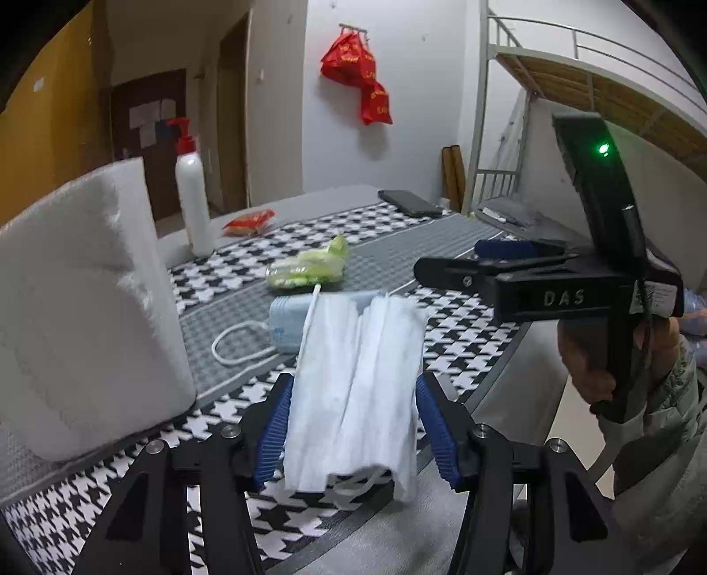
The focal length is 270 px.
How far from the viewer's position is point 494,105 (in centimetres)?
159.7

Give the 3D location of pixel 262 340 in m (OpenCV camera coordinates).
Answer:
(-0.078, 0.028, 0.219)

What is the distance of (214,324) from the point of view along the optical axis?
0.232 metres

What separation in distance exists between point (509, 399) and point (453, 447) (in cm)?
14.1

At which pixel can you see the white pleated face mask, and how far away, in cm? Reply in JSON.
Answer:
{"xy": [354, 385], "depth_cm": 11.9}

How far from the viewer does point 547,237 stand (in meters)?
1.237

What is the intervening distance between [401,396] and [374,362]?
0.067ft

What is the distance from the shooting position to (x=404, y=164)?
5.770ft

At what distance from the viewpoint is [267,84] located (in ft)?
3.956

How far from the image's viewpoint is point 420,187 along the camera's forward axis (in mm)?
2005

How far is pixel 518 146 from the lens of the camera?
1.632m

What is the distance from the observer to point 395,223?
1.464ft

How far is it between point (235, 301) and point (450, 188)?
2.359 m

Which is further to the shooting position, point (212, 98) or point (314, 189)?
point (212, 98)

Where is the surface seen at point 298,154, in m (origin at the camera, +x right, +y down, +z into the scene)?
(-0.305, -0.824, 1.271)

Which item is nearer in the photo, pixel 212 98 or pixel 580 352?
pixel 580 352

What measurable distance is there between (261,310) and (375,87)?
1573 mm

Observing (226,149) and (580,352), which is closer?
(580,352)
